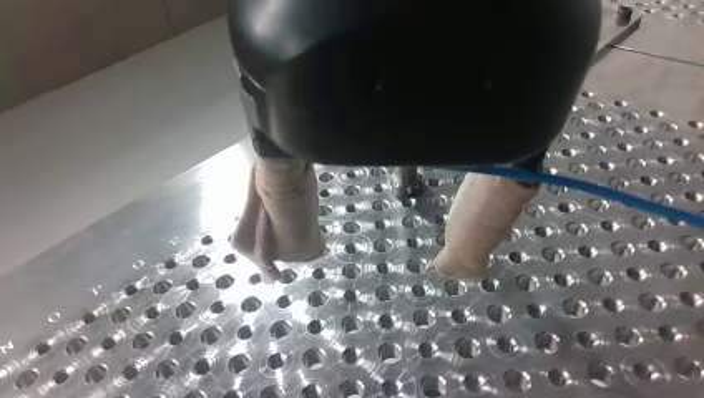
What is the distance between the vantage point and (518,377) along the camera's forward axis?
0.568ft

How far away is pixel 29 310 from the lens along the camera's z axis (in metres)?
0.224

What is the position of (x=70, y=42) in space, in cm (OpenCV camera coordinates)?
(-124.1, -74.6, 218.6)

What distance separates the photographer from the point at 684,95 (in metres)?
0.291

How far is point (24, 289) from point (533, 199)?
24.2 cm

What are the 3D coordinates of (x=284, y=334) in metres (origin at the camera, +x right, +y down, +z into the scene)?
(-0.029, 0.047, 0.199)

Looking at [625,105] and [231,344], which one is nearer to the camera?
[231,344]

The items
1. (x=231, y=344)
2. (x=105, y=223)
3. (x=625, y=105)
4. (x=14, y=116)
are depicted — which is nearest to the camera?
(x=231, y=344)

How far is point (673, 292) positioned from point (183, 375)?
0.614 feet

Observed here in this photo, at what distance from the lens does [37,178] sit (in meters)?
1.665

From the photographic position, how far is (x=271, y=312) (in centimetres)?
20.7

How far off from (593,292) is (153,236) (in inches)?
7.98

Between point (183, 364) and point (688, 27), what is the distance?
390 millimetres

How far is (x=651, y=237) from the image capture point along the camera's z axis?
0.213 meters

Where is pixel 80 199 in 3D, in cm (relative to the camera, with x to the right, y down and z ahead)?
(-84.3, -4.5, 154.1)

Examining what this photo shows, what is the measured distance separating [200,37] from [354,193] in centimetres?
242.6

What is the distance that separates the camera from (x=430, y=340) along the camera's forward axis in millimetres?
188

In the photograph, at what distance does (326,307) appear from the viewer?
20.6cm

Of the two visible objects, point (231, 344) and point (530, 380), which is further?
point (231, 344)

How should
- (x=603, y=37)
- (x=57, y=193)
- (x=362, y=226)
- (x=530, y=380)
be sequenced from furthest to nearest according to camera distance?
1. (x=57, y=193)
2. (x=603, y=37)
3. (x=362, y=226)
4. (x=530, y=380)

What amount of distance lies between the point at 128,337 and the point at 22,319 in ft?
0.181

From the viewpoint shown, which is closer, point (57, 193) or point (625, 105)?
point (625, 105)

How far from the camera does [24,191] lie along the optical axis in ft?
5.313
